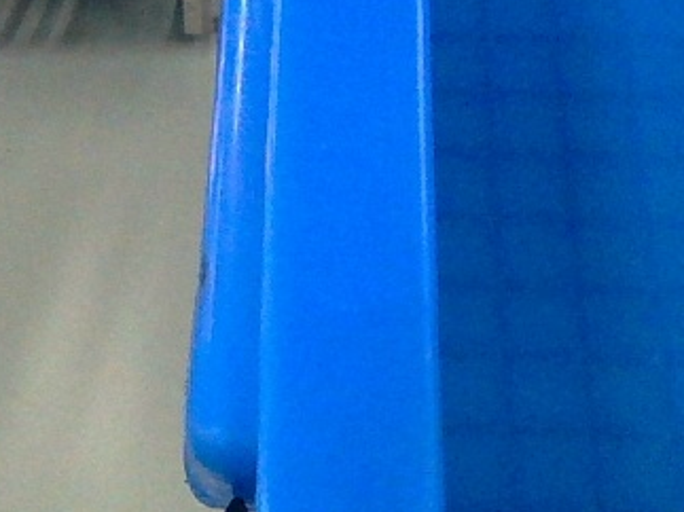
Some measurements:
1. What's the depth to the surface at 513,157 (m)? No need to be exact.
0.26
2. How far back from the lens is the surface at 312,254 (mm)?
72
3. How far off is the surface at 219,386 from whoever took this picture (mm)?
74
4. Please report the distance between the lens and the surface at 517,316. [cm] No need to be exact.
24
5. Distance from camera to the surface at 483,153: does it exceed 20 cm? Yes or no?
Yes.
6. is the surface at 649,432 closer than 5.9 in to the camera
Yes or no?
No.
